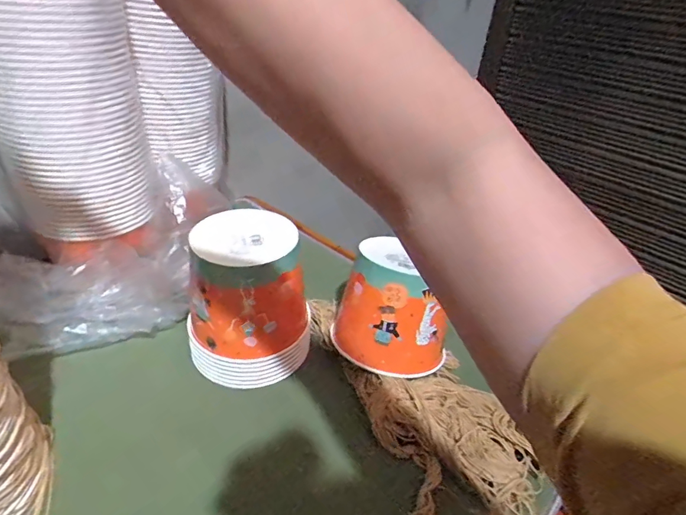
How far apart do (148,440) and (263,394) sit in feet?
0.448

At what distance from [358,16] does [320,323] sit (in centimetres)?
53.7

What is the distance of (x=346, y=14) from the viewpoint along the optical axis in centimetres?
16.4

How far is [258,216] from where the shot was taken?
1.898 feet

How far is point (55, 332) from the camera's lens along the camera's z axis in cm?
58.1

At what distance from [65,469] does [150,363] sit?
154mm

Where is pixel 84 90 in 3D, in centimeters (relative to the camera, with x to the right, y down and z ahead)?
(-31.8, -20.5, 54.8)

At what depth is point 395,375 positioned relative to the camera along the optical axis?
0.550 meters

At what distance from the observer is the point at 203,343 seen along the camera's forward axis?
0.558 m

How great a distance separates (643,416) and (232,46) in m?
0.202

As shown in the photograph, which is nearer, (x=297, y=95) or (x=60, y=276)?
(x=297, y=95)

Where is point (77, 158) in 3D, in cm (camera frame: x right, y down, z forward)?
(-33.8, -12.6, 56.5)

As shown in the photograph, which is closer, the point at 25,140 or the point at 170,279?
the point at 25,140

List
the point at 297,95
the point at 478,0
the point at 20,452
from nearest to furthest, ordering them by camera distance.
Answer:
the point at 297,95 < the point at 20,452 < the point at 478,0

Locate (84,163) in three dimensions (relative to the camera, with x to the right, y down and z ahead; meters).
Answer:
(-0.333, -0.122, 0.573)

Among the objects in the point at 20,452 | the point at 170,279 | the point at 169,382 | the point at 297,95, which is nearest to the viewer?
the point at 297,95

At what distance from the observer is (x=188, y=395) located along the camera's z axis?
558 mm

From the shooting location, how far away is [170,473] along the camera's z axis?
1.640ft

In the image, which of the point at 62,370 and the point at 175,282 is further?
the point at 175,282

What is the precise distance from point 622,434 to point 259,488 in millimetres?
416

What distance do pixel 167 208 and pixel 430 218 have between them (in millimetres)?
504

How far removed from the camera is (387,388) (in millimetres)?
551

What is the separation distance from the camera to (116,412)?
1.705 ft
